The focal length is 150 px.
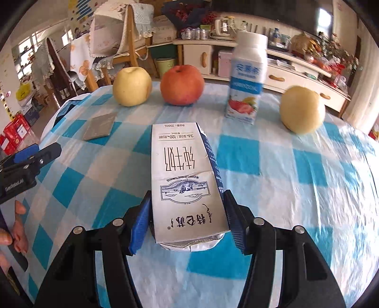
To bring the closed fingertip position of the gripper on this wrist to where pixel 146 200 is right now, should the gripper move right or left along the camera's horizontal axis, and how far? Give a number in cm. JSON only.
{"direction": "left", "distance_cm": 3.2}

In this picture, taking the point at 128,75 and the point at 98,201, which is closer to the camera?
the point at 98,201

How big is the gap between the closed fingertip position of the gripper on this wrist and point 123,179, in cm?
8.6

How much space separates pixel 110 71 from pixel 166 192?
1656mm

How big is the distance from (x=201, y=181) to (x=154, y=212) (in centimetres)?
4.2

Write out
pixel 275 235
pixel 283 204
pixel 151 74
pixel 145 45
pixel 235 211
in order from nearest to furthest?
pixel 275 235 < pixel 235 211 < pixel 283 204 < pixel 145 45 < pixel 151 74

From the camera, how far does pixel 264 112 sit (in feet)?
0.740

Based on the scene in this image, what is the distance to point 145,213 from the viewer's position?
0.088 meters

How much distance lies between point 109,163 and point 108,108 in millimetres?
163

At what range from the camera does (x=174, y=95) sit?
0.707ft

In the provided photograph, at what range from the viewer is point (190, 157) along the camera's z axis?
0.123 m

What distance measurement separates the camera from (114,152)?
7.35 inches

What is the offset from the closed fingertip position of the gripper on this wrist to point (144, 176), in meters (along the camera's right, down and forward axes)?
(-0.055, -0.014, 0.031)

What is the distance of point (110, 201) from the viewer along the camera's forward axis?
0.141 meters

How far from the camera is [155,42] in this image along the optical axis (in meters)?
1.092

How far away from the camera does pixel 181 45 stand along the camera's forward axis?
100.2 cm

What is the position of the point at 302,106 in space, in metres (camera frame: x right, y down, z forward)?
(0.159, -0.071, 0.153)

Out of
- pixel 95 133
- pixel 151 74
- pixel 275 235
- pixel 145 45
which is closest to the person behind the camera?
pixel 275 235

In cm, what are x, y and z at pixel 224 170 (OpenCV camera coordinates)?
(3.8, 1.5, 16.0)

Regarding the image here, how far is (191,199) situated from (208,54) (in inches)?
50.15

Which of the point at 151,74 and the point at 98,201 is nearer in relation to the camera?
the point at 98,201

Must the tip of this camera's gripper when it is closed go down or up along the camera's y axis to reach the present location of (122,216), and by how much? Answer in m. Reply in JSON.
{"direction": "down", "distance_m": 0.025}

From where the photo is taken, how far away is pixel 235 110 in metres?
0.200

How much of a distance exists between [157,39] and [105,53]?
1.723 ft

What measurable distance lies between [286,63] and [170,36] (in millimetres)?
1074

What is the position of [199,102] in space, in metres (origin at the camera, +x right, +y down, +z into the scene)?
(0.015, -0.097, 0.249)

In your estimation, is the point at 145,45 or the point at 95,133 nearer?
the point at 95,133
